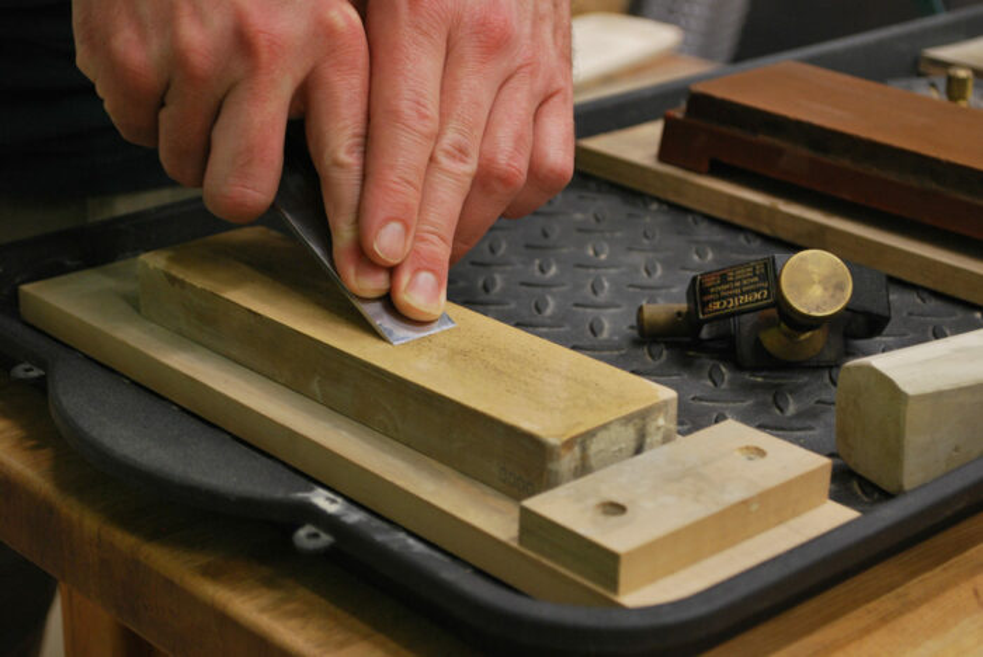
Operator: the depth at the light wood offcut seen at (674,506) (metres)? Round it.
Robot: 0.49 m
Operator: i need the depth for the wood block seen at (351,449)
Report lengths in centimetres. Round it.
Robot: 54 cm
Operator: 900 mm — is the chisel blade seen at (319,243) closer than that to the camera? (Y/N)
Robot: Y
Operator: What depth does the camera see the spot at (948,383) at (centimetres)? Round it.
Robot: 54 cm
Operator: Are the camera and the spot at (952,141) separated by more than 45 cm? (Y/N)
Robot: Y
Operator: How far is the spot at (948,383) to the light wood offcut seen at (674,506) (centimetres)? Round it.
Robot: 11 cm
